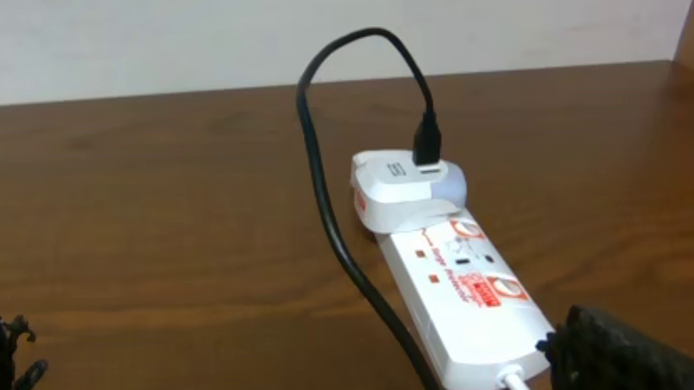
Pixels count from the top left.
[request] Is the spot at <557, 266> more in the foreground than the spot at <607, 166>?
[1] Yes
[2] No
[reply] 1
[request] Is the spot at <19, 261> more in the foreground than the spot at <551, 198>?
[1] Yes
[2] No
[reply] 1
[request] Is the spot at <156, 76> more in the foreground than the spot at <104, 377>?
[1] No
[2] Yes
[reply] 1
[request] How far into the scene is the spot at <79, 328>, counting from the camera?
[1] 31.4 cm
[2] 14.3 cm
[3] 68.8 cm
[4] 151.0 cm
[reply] 1
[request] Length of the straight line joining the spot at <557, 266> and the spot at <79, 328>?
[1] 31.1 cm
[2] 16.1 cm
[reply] 1
